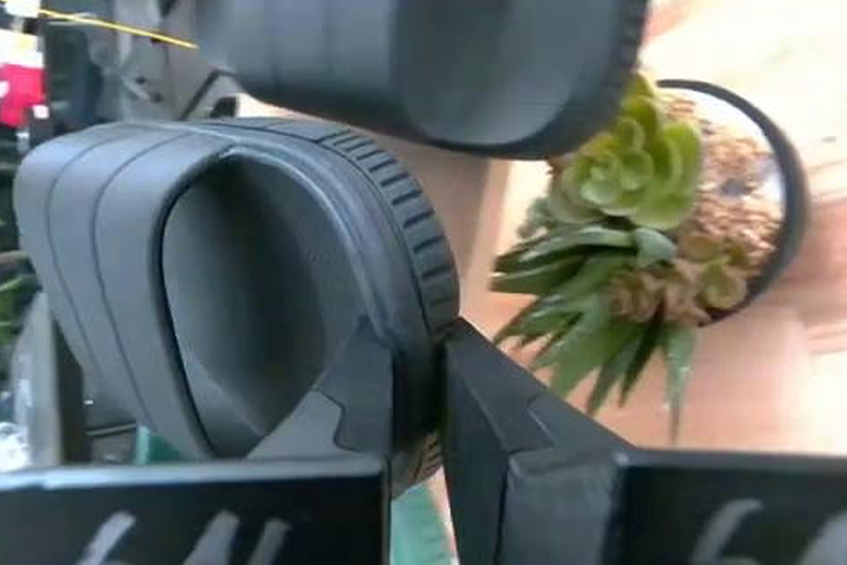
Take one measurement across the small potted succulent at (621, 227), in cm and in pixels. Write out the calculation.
Real span: about 8.8 cm
Endpoints: (549, 180), (740, 306)
Span in pixels = sqrt((740 - 549)^2 + (306 - 180)^2) = 229 px
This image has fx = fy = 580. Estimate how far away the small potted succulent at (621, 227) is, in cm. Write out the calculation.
Depth = focal length * real span / span in pixels = 580 * 8.8 / 229 = 22.3 cm
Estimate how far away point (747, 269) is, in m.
0.208
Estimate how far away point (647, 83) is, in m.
0.219
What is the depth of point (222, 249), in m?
0.134
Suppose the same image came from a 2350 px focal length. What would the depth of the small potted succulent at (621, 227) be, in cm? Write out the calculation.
Depth = focal length * real span / span in pixels = 2350 * 8.8 / 229 = 90.3 cm
